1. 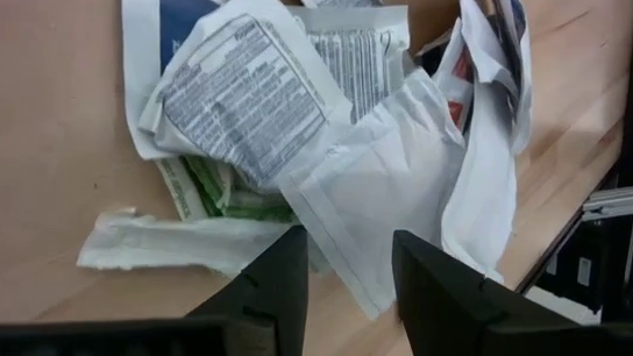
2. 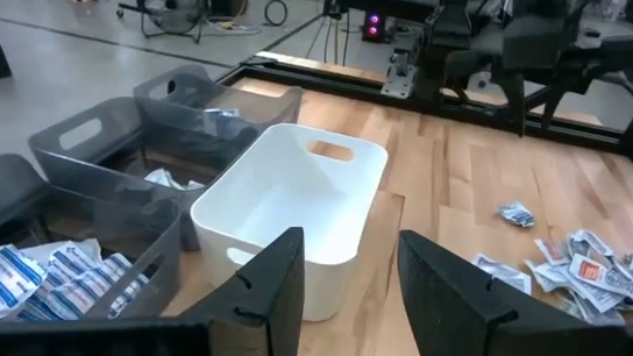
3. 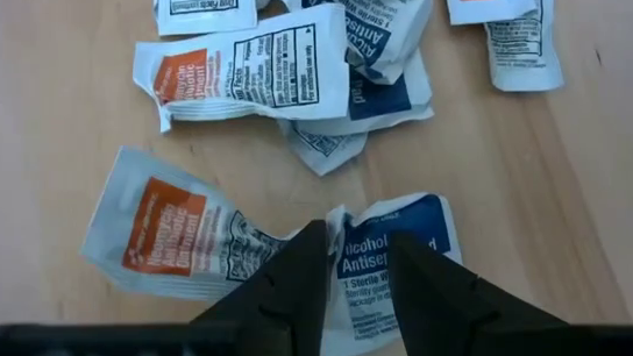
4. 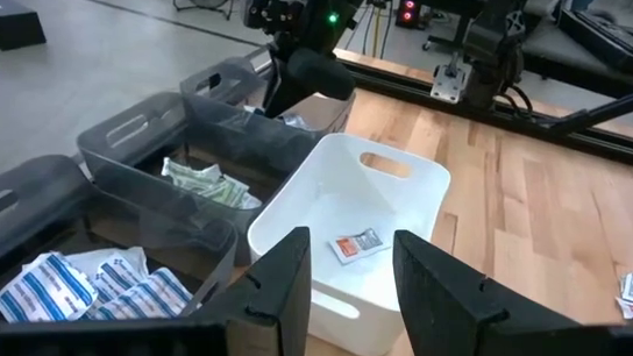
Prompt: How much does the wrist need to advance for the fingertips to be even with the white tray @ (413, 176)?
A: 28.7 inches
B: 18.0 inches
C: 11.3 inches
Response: C

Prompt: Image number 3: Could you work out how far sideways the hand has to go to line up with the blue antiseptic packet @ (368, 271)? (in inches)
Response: right by 0.1 inches

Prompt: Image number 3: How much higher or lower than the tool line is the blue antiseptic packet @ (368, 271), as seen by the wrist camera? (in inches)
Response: down by 0.2 inches

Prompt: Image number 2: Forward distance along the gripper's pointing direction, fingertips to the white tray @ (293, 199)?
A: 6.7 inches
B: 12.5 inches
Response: B

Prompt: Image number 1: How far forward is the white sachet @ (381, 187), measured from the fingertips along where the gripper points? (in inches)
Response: 0.4 inches

